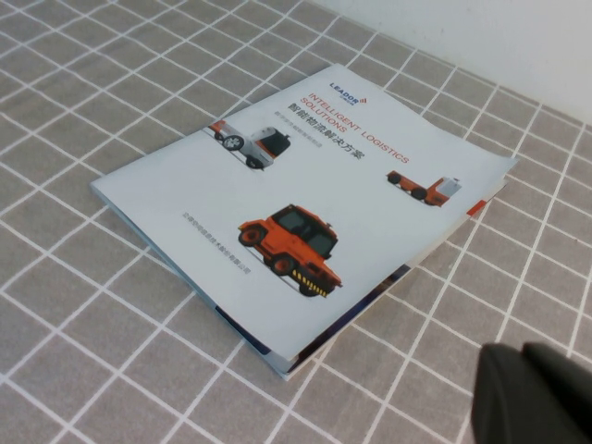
camera depth of pixel (36, 205)	0.411 m.
camera depth of pixel (567, 48)	0.561 m.
camera depth of pixel (329, 90)	0.552 m.
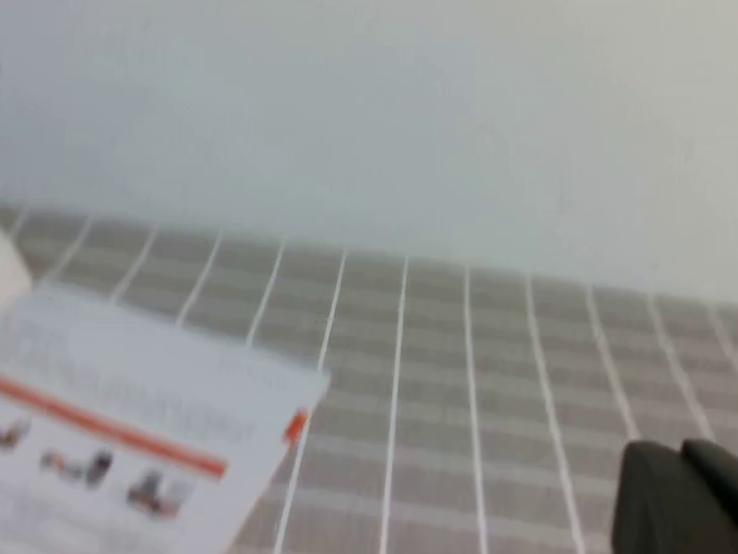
camera depth of pixel (509, 346)	0.522 m.
camera depth of pixel (95, 540)	0.327 m.
camera depth of pixel (208, 24)	0.525 m.
